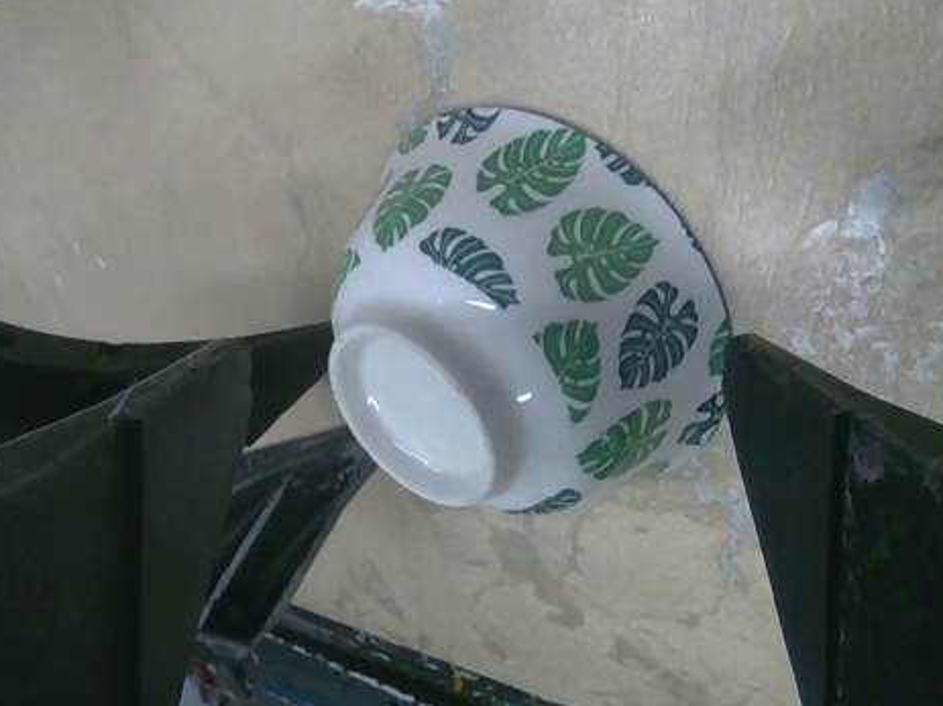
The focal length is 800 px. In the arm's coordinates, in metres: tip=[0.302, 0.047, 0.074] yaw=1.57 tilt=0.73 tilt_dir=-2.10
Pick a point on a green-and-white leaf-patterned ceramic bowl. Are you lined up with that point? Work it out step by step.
Green-and-white leaf-patterned ceramic bowl: pixel (532, 326)
Where the gripper would land, going straight down: (611, 248)
Error right in the picture ≈ -0.007 m
Error up in the picture ≈ -0.012 m
Picture right, in the arm's axes = (cos(yaw), sin(yaw)) = (cos(1.57), sin(1.57)) = (0.001, 1.000)
Picture up, in the arm's axes = (-sin(yaw), cos(yaw)) = (-1.000, 0.001)
Move = error right × picture right + error up × picture up = -0.007 × (0.001, 1.000) + (-0.012) × (-1.000, 0.001) = (0.012, -0.007) m
Goal = tip + move = (0.302, 0.047) + (0.012, -0.007) = (0.314, 0.040) m
Length of the move = √(0.012² + (-0.007)²) = 0.014 m
Lined up (within 0.02 m)? 0.014 < 0.02, so yes
